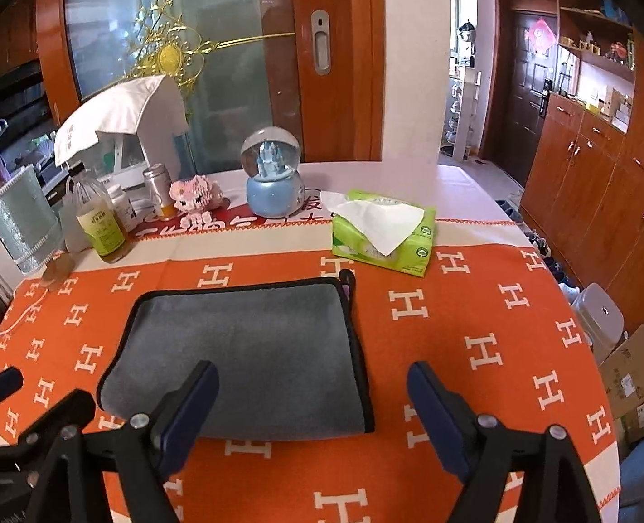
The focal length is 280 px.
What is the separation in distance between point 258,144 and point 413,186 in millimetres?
331

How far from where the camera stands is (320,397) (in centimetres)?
23.4

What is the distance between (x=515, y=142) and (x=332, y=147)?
2741 millimetres

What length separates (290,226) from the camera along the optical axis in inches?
18.01

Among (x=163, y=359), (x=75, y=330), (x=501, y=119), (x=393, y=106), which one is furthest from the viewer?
(x=501, y=119)

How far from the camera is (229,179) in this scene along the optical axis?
0.615 m

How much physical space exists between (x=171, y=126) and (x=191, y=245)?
0.339m

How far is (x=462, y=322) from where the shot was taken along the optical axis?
0.309 metres

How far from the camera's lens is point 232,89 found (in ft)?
1.848

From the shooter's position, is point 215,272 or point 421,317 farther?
point 215,272

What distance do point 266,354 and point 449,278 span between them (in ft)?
0.868

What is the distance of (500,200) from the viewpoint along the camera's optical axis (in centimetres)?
199.2

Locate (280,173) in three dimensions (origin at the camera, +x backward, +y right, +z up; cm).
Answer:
(-44.0, -6.7, 14.7)

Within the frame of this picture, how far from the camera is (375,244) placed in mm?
319

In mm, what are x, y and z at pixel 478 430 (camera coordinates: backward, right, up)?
(-68, 52, -54)

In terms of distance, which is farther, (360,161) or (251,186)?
(360,161)

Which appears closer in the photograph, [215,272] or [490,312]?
[490,312]

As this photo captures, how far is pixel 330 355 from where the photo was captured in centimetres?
27.0

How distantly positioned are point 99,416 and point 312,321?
0.298 metres

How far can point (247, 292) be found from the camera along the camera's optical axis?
0.342 metres

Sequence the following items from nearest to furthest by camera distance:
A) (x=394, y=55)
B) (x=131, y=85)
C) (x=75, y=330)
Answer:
(x=75, y=330) → (x=131, y=85) → (x=394, y=55)

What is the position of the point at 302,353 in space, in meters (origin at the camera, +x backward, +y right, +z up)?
(-0.276, -0.020, -0.095)

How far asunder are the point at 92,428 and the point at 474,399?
0.446 meters
